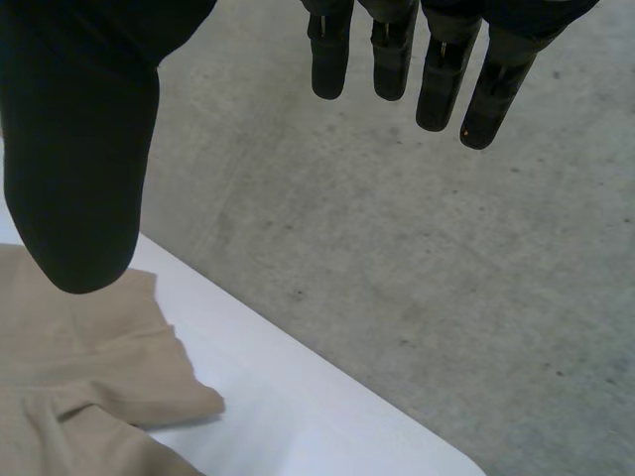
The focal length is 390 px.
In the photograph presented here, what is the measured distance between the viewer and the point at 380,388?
2.278 feet

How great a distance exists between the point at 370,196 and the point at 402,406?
37.4cm

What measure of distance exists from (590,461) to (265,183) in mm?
717

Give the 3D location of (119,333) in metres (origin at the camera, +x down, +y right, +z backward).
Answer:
(0.116, -0.229, -0.457)

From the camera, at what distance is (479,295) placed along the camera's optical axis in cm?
64.5

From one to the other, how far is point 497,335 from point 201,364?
473mm

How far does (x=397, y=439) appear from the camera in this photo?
621 millimetres

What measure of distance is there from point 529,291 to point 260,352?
447 mm

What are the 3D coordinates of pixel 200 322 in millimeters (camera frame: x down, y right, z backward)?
(140, -179, -619)

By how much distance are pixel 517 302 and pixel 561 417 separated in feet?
0.679

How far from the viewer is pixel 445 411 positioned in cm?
67.7

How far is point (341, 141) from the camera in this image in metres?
0.664

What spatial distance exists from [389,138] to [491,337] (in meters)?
0.373

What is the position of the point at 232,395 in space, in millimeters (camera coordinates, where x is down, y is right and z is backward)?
(219, -111, -531)

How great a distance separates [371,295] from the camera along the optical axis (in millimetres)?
681

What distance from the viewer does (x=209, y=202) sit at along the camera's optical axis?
0.723 metres

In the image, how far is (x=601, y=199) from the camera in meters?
0.593

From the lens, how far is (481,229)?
2.078 feet
